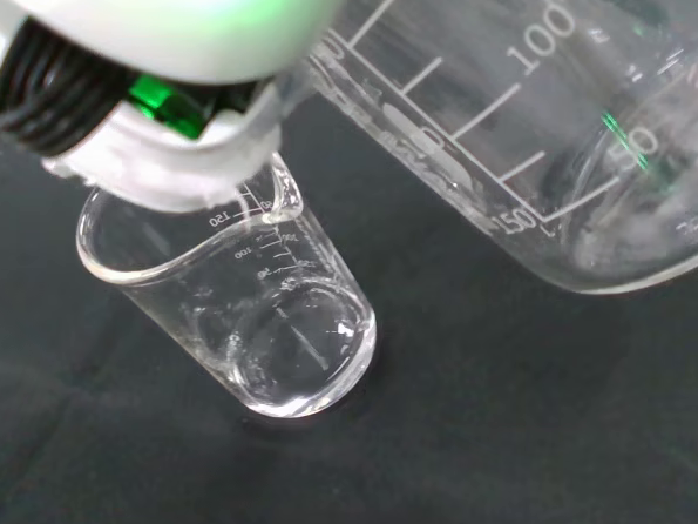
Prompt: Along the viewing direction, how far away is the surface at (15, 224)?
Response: 42.6 cm

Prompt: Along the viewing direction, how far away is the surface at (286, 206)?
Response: 20.6 cm

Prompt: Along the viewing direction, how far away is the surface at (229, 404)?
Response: 28.4 cm

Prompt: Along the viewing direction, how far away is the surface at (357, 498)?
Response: 24.0 cm

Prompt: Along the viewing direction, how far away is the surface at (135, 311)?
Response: 34.0 cm

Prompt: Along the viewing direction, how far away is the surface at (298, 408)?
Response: 26.6 cm

